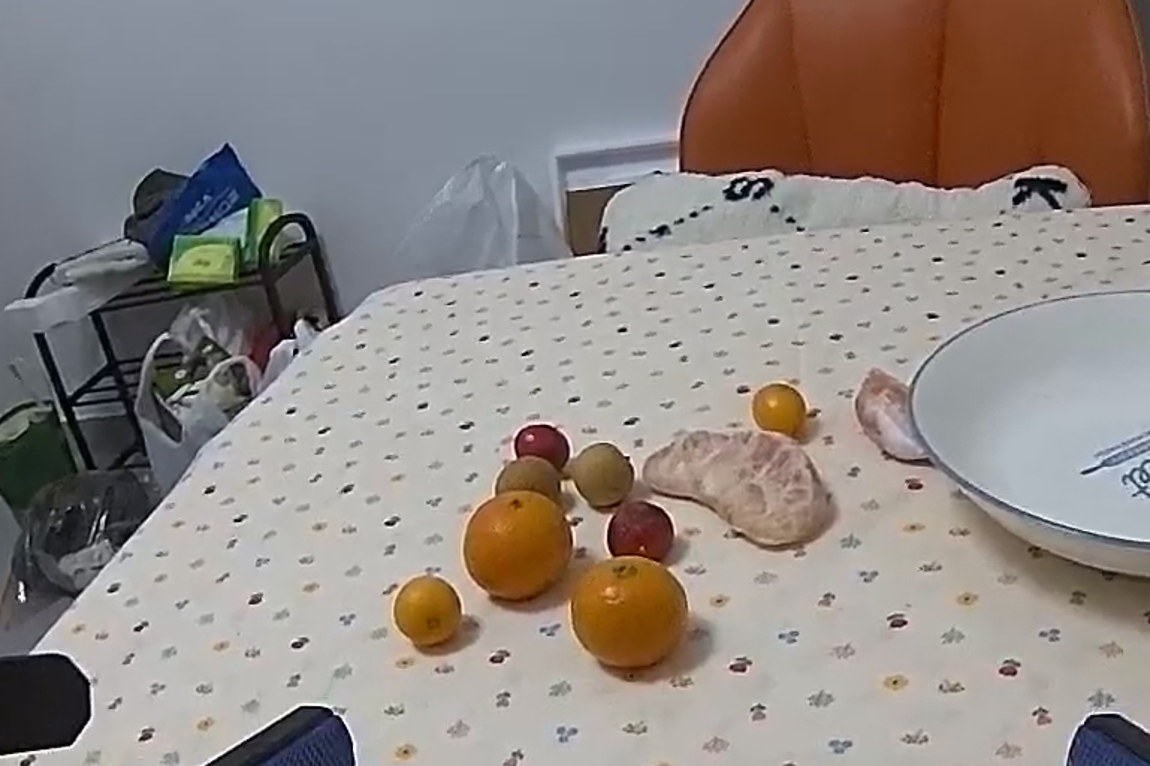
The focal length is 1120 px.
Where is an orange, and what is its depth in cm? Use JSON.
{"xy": [625, 602], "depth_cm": 36.5}
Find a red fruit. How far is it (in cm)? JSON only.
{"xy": [642, 527], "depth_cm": 42.5}
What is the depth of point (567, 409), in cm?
56.6
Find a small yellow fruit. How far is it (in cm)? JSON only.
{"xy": [426, 609], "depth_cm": 39.6}
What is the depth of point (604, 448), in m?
0.470
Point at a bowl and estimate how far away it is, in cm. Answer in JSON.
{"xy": [1149, 433], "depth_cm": 44.7}
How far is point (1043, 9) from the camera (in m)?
0.914
